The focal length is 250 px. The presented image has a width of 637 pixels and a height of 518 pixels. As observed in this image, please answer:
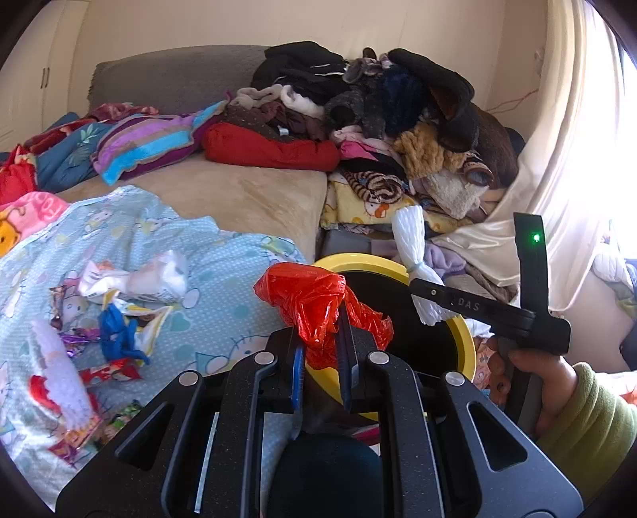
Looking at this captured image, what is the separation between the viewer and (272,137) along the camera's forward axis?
838 millimetres

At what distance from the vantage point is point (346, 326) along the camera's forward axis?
9.7 centimetres

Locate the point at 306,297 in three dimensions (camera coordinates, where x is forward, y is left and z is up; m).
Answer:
(0.106, 0.005, -0.019)

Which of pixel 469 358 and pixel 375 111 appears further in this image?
pixel 375 111

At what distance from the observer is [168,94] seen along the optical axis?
113.9 cm

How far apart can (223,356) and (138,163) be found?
0.658m

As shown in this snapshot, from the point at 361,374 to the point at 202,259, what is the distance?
12.89 inches

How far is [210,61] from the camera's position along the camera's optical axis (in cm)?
109.2

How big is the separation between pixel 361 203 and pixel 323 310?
851 millimetres

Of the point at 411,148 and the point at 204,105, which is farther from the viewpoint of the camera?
the point at 204,105

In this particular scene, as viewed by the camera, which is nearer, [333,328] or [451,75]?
[333,328]

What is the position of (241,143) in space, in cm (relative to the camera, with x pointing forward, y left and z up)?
(75.4, 26.3, 37.9)

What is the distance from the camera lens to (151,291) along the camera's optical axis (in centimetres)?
23.4

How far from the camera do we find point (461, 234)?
81.4 cm

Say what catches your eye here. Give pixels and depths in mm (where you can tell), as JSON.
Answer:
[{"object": "yellow-rimmed black bin", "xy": [467, 351], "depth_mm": 285}, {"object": "light blue sheet", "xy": [223, 295], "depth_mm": 304}, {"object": "crumpled red plastic bag", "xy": [315, 303], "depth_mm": 104}, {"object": "green sleeve", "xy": [589, 422]}]

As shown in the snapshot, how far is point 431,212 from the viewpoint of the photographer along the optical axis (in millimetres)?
908

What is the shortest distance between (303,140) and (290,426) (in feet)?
2.957

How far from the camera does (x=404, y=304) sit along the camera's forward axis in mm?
406
